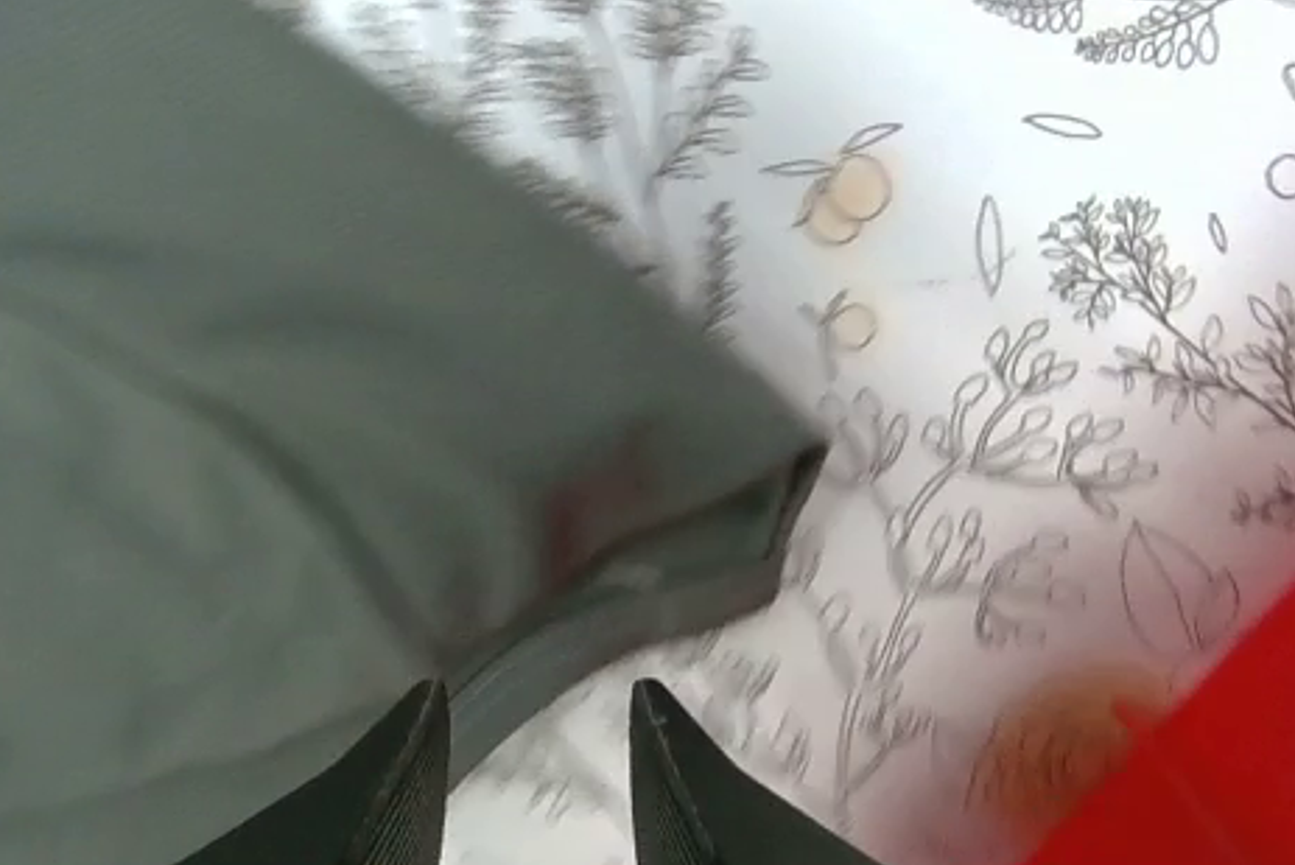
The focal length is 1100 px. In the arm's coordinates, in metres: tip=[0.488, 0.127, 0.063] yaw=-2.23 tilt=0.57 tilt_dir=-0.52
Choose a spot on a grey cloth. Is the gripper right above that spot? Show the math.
Grey cloth: pixel (132, 407)
Spot straight below the gripper: (558, 610)
Error right in the image ≈ -0.070 m
Error up in the image ≈ 0.033 m
Image right, in the arm's axes = (cos(yaw), sin(yaw)) = (cos(-2.23), sin(-2.23)) = (-0.612, -0.790)
Image up, in the arm's axes = (-sin(yaw), cos(yaw)) = (0.790, -0.612)
Move = error right * image right + error up * image up = -0.070 * (-0.612, -0.790) + 0.033 * (0.790, -0.612) = (0.069, 0.035) m
Goal = tip + move = (0.488, 0.127) + (0.069, 0.035) = (0.557, 0.162) m
Distance to move = sqrt(0.069^2 + 0.035^2) = 0.077 m
Lined up (within 0.02 m)? 0.077 >= 0.02, so no
